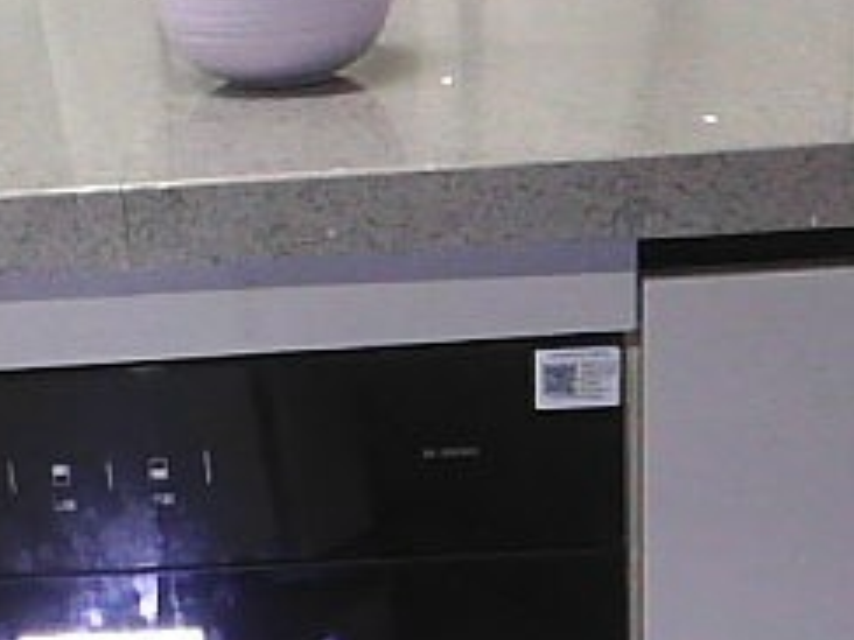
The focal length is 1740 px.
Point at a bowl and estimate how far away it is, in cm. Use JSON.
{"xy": [257, 19], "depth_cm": 85.7}
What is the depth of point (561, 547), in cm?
82.9
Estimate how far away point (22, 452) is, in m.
0.819
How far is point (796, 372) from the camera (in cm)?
78.4
